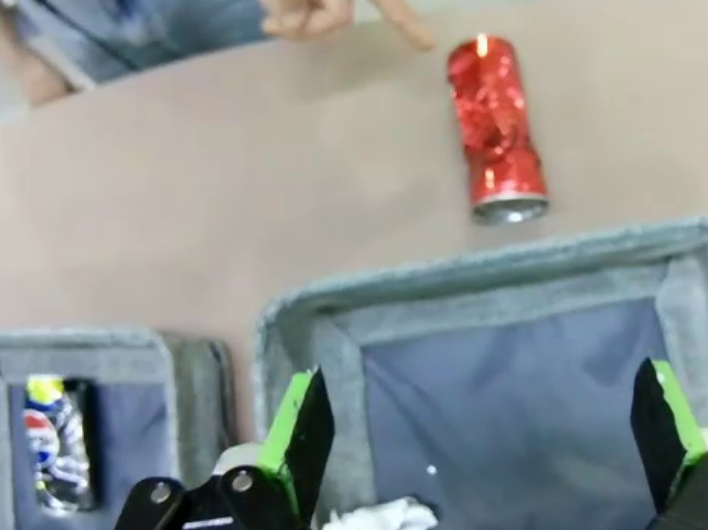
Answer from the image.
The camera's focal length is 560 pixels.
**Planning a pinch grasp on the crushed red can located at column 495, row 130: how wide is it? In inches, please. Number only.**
1.9

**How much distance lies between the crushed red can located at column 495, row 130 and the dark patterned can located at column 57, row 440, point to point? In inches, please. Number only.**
15.4

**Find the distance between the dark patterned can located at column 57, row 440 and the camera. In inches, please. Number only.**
12.8

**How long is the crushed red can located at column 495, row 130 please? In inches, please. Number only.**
5.3

